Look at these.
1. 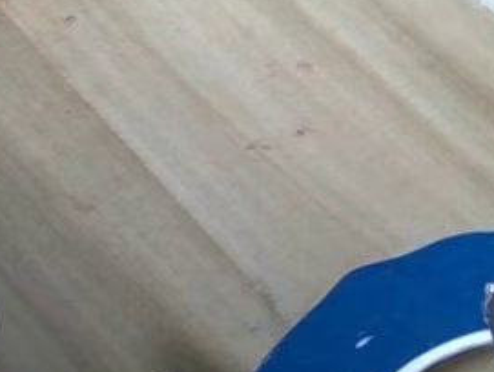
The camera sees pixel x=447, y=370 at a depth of fourteen centimetres.
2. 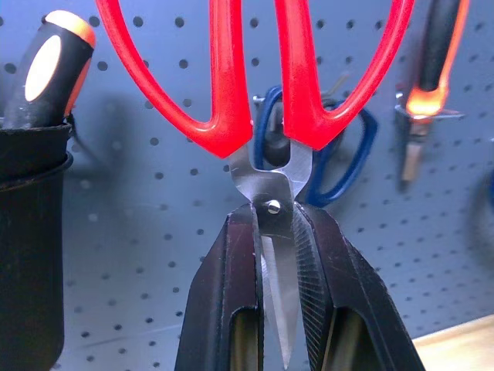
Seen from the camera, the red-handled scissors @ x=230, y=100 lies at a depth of eight centimetres.
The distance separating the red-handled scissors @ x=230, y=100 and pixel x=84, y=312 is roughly twenty-three centimetres.
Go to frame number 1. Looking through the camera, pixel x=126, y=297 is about fourteen centimetres away.
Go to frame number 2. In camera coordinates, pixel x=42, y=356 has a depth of fourteen centimetres.
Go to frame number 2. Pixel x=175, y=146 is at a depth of twenty-one centimetres.
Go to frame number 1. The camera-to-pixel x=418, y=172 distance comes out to fifteen centimetres.
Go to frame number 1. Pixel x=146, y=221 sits fourteen centimetres from the camera.
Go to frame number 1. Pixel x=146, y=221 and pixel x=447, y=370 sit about six centimetres from each other.
